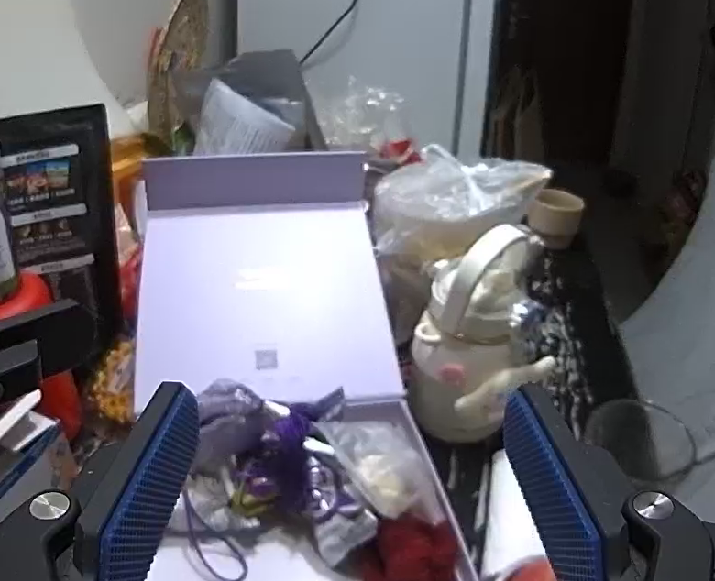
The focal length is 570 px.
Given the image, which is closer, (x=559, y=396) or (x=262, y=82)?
(x=559, y=396)

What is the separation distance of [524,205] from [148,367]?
0.386m

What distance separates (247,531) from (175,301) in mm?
210

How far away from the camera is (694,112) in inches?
99.81

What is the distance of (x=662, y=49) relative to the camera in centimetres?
285.1

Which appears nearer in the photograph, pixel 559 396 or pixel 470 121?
pixel 559 396

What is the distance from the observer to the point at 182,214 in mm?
539

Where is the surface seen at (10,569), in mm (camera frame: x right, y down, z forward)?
(-49, 42, 63)

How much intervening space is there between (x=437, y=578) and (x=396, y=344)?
0.301 meters

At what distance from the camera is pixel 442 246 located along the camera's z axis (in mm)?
546

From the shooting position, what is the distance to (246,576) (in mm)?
364

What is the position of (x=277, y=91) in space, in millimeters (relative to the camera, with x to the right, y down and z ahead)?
(-97, -239, 647)

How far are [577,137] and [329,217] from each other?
11.637 ft

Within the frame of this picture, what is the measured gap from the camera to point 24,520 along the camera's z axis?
0.242 ft

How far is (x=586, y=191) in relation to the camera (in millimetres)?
3268

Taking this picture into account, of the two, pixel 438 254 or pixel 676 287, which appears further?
pixel 676 287

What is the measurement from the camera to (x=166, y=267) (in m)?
0.504
